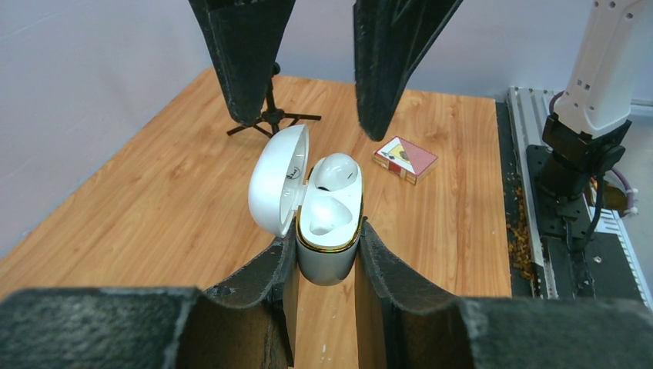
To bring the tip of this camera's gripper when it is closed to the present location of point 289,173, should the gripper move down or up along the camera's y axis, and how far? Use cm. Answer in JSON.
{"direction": "up", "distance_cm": 2.2}

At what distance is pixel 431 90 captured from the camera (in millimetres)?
801

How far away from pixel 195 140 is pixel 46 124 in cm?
22.6

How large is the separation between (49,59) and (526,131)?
2.694ft

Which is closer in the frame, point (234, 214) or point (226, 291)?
point (226, 291)

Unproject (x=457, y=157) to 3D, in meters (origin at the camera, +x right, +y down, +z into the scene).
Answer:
(0.223, -0.055, 0.596)

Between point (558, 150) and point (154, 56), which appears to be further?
point (154, 56)

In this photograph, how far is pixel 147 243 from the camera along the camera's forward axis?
0.49m

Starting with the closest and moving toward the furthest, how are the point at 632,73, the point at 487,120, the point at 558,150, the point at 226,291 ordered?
1. the point at 226,291
2. the point at 632,73
3. the point at 558,150
4. the point at 487,120

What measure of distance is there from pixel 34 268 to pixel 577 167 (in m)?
0.78

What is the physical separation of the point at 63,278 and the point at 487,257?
1.931ft

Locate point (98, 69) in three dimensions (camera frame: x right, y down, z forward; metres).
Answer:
(-0.413, -0.208, 0.579)

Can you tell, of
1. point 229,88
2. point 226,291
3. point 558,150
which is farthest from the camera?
point 558,150

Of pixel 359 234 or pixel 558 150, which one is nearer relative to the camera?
pixel 359 234

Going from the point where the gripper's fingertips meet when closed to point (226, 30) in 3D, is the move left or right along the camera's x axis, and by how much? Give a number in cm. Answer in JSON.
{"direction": "left", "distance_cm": 4.1}

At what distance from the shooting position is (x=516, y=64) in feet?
2.33

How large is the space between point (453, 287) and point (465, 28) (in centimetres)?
53.9

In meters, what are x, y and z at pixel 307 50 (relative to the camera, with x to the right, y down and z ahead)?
(-0.061, -0.336, 0.810)

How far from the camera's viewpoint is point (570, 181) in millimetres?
486

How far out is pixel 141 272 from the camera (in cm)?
46.0

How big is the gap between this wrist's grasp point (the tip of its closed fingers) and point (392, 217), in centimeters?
37.4

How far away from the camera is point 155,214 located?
531mm

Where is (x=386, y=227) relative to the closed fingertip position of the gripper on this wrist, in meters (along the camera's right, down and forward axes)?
(0.081, 0.043, 0.348)

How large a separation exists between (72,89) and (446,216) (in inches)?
25.08

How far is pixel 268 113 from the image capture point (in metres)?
0.59

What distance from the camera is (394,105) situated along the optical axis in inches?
4.67

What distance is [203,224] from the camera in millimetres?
513
